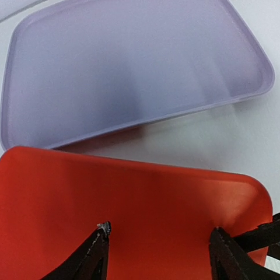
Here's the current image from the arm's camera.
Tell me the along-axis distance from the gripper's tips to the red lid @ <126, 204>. About 1.3 centimeters, forward only.
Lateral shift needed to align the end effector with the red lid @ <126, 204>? 1.8 centimeters to the left to line up with the red lid @ <126, 204>.
